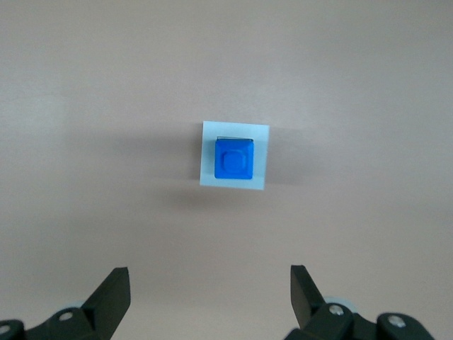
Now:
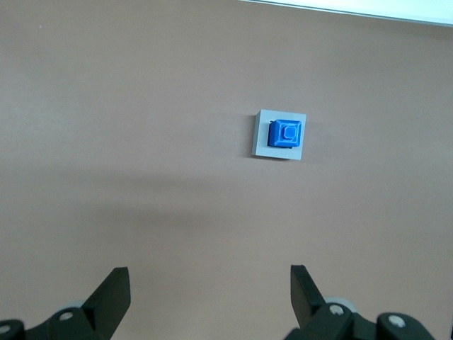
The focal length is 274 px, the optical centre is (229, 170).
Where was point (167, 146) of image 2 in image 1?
[96, 170]
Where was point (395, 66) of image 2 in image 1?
[401, 47]
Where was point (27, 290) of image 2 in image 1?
out of view
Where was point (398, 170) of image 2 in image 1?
[403, 190]
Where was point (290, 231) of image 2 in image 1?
[259, 271]
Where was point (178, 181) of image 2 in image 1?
[114, 213]
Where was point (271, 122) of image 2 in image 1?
[217, 140]
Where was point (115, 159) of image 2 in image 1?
[34, 188]
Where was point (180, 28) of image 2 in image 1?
[101, 10]
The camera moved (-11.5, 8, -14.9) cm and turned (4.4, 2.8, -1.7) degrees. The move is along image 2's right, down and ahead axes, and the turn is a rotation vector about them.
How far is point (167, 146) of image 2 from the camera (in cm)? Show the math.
Same point in image 1: (96, 170)
Lens distortion: small
Without the rotation = (96, 170) rotated by (-4.4, -2.8, 1.7) degrees = (78, 187)
Shift in x = 78 - 167 = -89 px
Pixels from centre = 78 - 229 = -151 px
Depth = (focal length * move right - pixels from centre * move ahead) / shift = (274 * (-11.5) - (-151) * (-14.9)) / (-89) = (-3151 - 2249.9) / (-89) = -5400.9 / (-89) = 60.7 cm
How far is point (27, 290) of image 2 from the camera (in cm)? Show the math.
Same point in image 1: out of view, so can't triangulate
Depth by eye ≈ 60.8 cm
